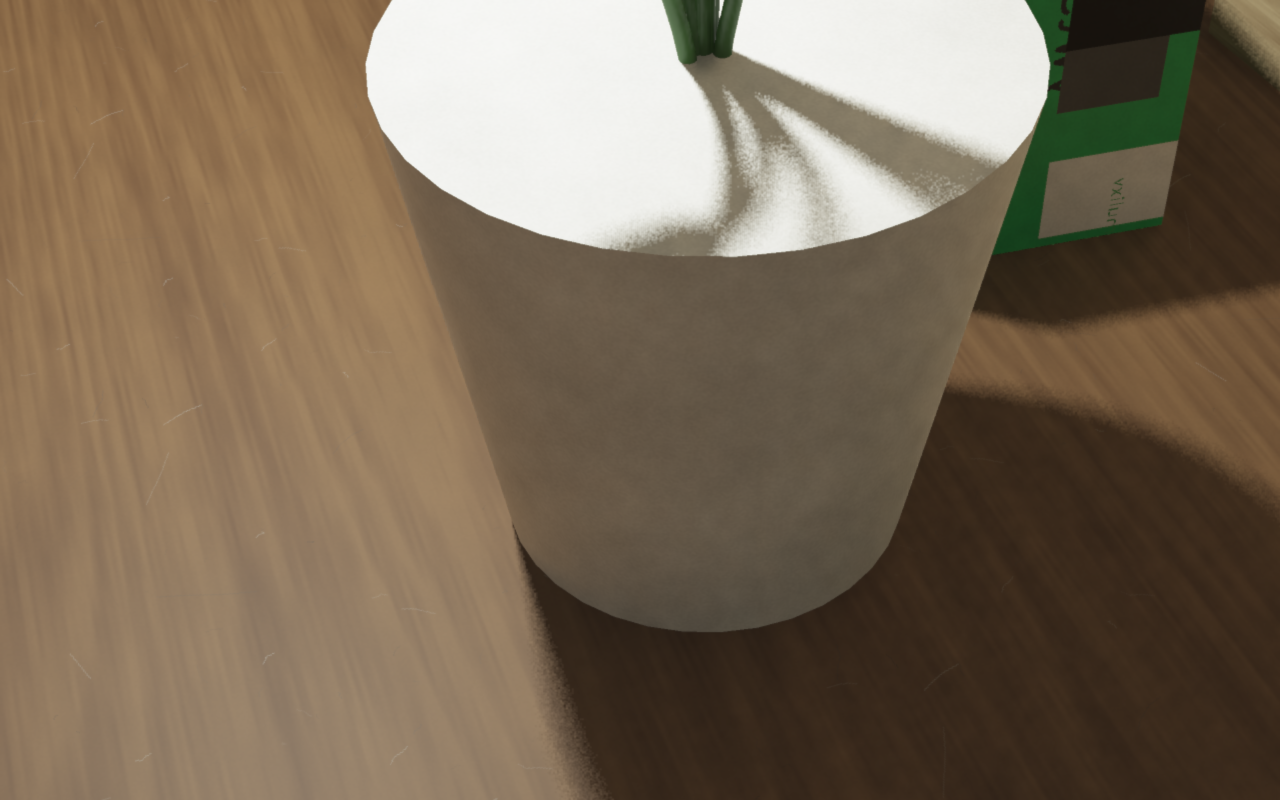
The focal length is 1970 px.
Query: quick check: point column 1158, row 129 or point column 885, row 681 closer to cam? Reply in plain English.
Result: Of point column 1158, row 129 and point column 885, row 681, the shallower in depth is point column 885, row 681.
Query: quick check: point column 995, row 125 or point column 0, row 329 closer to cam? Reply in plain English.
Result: Of point column 995, row 125 and point column 0, row 329, the shallower in depth is point column 995, row 125.
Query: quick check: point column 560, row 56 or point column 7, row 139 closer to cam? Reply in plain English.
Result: Of point column 560, row 56 and point column 7, row 139, the shallower in depth is point column 560, row 56.
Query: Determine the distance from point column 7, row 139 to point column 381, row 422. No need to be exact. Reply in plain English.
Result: Point column 7, row 139 and point column 381, row 422 sit about 19 centimetres from each other.
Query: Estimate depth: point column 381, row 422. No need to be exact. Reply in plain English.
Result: Point column 381, row 422 appears at a camera distance of 52 centimetres.
